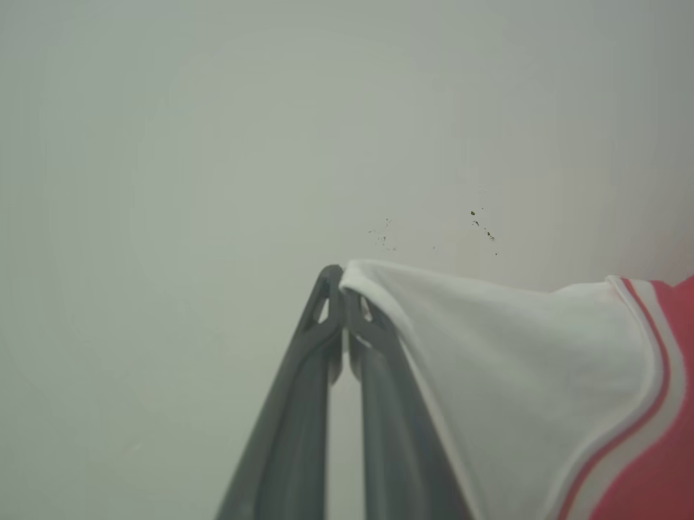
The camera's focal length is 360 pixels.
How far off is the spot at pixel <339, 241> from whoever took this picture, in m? 0.355 meters
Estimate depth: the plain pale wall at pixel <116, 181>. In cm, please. 39.2 centimeters
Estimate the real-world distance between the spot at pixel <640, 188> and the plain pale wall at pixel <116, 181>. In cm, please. 56.2 centimeters
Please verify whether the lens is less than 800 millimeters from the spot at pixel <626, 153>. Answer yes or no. yes
